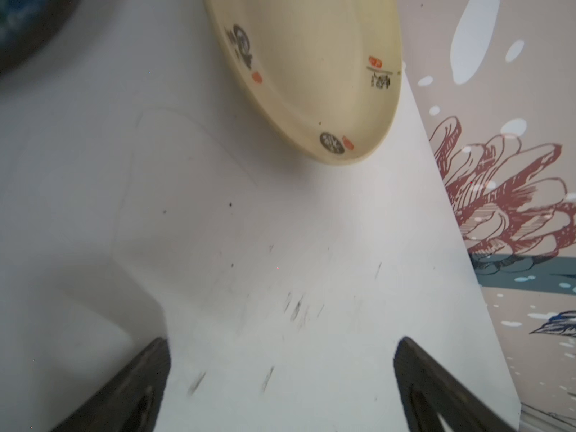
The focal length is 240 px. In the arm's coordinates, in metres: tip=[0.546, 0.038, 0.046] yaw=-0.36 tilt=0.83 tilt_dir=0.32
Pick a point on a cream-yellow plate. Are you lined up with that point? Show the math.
Cream-yellow plate: at (314, 54)
Going straight down, the gripper lands at: (237, 324)
Gap right in the image ≈ 0.050 m
Gap up in the image ≈ 0.141 m
Image right, in the arm's axes = (cos(yaw), sin(yaw)) = (cos(-0.36), sin(-0.36)) = (0.936, -0.352)
Image up, in the arm's axes = (-sin(yaw), cos(yaw)) = (0.352, 0.936)
Move = gap right × image right + gap up × image up = 0.050 × (0.936, -0.352) + 0.141 × (0.352, 0.936) = (0.096, 0.114) m
New position = tip + move = (0.546, 0.038) + (0.096, 0.114) = (0.642, 0.152) m
Distance to move = √(0.096² + 0.114²) = 0.149 m
Lined up (within 0.02 m)? 0.149 ≥ 0.02, so no
